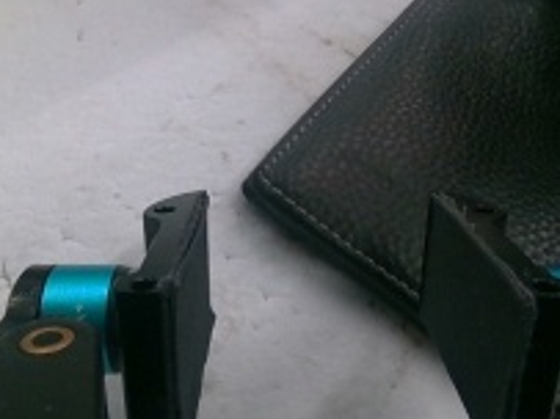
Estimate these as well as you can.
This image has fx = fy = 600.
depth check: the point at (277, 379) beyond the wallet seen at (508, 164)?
No
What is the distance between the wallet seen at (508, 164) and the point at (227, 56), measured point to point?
In the real scene, the wallet seen at (508, 164) and the point at (227, 56) are separated by 75 mm, point to point.
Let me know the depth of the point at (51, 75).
The distance between the lens and the point at (51, 75) is 140 mm.
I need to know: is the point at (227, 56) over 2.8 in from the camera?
Yes
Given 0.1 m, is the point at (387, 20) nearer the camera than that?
No
